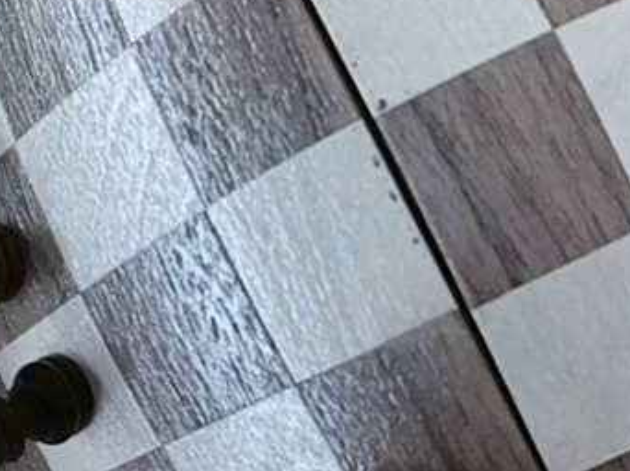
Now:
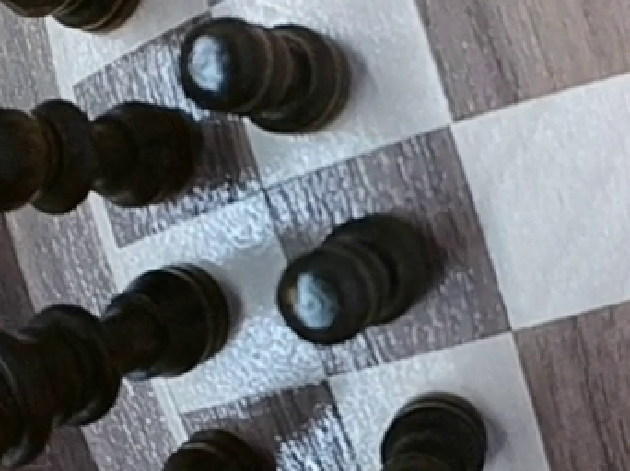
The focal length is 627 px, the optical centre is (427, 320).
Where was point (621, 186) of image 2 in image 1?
[120, 153]
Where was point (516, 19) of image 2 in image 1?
[40, 49]
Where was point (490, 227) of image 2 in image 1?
[49, 213]
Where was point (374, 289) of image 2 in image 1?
out of view
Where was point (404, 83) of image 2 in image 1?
out of view
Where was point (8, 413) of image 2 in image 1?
on the gripper
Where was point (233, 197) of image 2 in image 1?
out of view
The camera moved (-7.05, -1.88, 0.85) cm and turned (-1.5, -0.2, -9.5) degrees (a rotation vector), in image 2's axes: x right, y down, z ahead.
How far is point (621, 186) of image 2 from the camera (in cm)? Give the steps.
Same point in image 1: (120, 153)
Lens distortion: too large to triangulate
Estimated depth ≈ 8.2 cm
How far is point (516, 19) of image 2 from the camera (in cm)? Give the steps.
Same point in image 1: (40, 49)
Lens distortion: too large to triangulate
Estimated depth ≈ 7.8 cm
